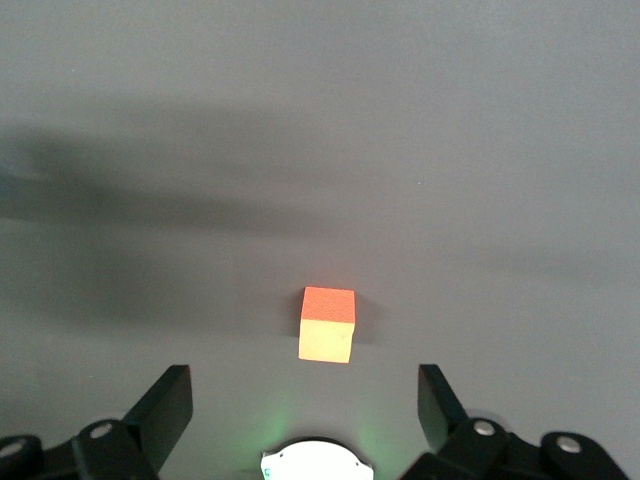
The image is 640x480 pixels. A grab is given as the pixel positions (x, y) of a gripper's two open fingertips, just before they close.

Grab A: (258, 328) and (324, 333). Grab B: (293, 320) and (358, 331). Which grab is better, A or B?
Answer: B

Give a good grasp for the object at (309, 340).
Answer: [[293, 320], [359, 326]]

